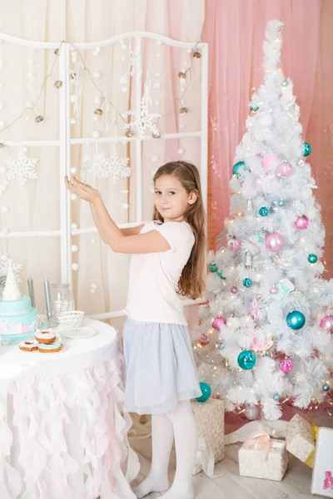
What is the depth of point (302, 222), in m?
3.023
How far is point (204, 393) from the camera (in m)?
3.094
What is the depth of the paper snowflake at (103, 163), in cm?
327.1
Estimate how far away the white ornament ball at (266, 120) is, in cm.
302.1
